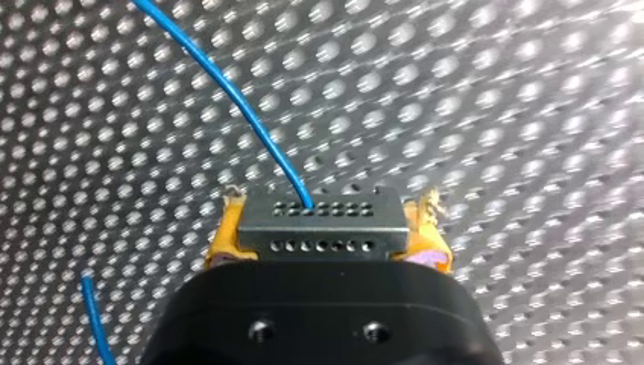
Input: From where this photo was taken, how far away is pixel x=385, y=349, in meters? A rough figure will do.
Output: 0.07 m
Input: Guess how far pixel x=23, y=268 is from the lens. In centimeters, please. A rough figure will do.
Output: 37 cm
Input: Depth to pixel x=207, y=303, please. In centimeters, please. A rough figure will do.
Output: 8 cm
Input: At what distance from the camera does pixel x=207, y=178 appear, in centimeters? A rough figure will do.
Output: 30 cm
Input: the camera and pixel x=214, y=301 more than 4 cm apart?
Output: yes
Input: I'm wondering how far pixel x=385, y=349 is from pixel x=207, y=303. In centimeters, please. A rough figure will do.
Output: 3 cm
